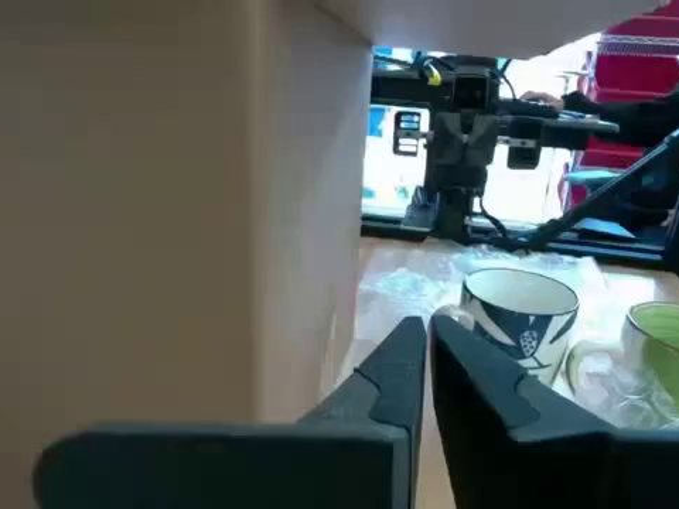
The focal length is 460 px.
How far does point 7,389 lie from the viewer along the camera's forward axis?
0.601ft

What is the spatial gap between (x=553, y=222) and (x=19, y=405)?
672mm

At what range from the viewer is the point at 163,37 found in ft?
0.457

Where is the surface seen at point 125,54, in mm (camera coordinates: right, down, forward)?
(-63, -59, 141)

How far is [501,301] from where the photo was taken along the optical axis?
314 millimetres

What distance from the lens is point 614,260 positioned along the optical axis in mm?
647

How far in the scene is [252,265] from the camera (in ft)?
0.527

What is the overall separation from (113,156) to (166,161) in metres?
0.016

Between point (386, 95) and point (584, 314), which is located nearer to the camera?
point (584, 314)

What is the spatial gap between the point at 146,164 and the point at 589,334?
1.357 ft

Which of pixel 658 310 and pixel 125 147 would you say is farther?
pixel 658 310

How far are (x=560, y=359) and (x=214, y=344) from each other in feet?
0.797

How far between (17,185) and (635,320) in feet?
1.180

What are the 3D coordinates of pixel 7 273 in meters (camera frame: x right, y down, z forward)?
(-0.112, 0.007, 0.166)

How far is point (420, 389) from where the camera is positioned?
0.067m

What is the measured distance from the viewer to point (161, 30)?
0.455ft

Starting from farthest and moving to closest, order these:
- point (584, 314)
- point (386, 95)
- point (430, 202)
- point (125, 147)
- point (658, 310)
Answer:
point (430, 202), point (386, 95), point (584, 314), point (658, 310), point (125, 147)

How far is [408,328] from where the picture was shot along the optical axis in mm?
95

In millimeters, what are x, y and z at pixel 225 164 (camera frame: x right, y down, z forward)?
(-36, -29, 150)

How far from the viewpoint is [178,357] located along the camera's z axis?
0.565 feet

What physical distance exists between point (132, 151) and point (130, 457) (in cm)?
13.0

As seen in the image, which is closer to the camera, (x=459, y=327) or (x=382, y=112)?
(x=459, y=327)

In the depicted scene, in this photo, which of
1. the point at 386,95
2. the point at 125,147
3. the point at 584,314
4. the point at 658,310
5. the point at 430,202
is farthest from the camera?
the point at 430,202
